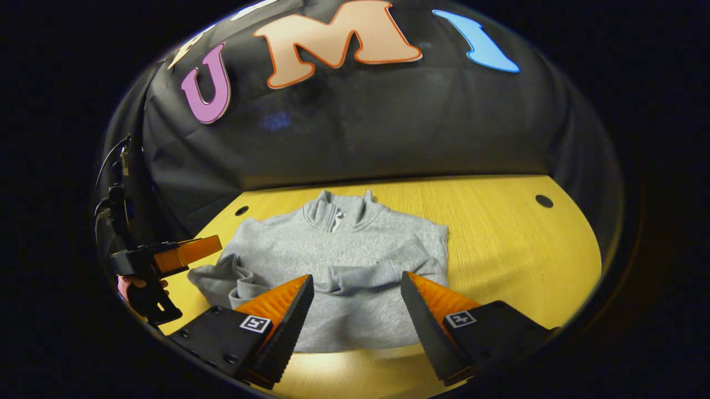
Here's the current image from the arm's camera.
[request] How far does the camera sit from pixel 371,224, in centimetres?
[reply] 32.3 centimetres
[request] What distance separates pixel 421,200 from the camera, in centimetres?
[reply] 35.0 centimetres
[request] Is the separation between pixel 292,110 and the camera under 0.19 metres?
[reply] Nope
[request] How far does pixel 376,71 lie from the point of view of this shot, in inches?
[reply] 11.4 inches
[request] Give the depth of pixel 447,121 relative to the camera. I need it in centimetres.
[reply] 32.7 centimetres
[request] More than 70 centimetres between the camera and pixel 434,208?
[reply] Nope
